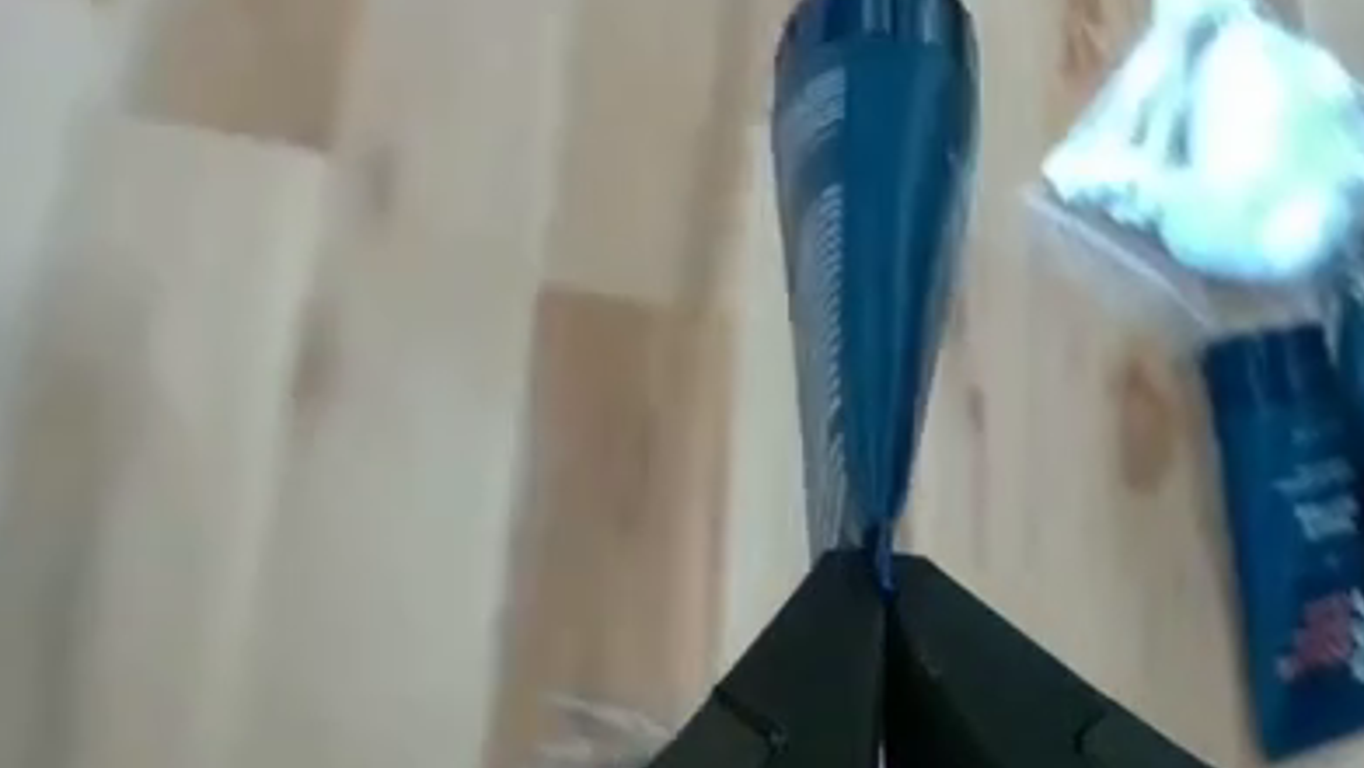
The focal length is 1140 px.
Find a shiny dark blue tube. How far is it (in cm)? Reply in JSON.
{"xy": [880, 40], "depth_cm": 13.9}
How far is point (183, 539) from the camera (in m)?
0.20
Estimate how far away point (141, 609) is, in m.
0.19
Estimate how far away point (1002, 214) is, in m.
0.28
